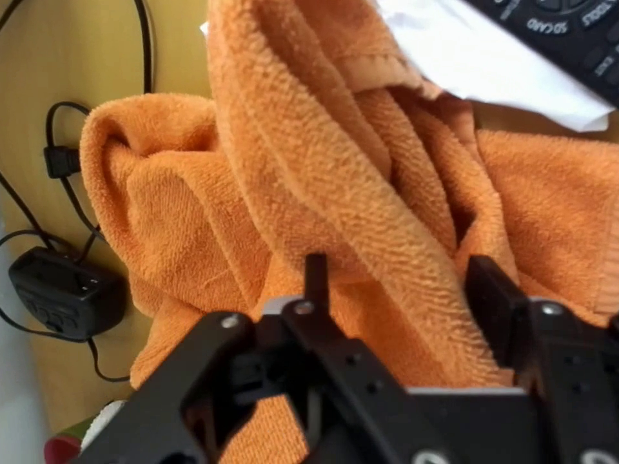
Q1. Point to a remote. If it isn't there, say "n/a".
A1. (608, 38)

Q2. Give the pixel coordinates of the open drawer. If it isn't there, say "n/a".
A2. n/a

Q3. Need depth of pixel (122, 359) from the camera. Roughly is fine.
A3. 17 in

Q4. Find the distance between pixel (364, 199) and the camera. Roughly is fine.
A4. 5 in

